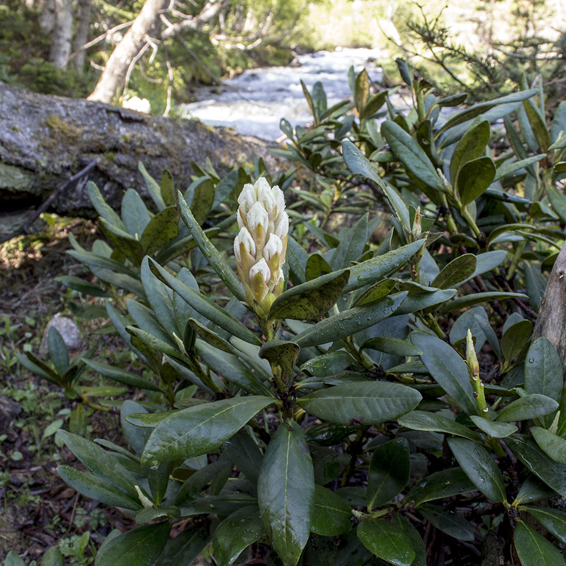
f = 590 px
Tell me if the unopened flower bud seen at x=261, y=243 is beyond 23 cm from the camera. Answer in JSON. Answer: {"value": true}
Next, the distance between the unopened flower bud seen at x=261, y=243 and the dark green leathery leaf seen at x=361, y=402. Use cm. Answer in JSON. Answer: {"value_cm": 16}
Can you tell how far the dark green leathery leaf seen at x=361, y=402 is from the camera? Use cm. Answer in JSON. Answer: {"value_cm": 51}
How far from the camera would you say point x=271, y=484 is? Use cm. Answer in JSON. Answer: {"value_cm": 51}
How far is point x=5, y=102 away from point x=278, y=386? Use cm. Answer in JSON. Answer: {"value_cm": 146}
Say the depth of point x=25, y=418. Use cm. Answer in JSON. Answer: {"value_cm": 136}
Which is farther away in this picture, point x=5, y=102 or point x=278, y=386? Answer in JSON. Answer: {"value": "point x=5, y=102"}
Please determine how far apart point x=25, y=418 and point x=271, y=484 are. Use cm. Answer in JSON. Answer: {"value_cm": 109}
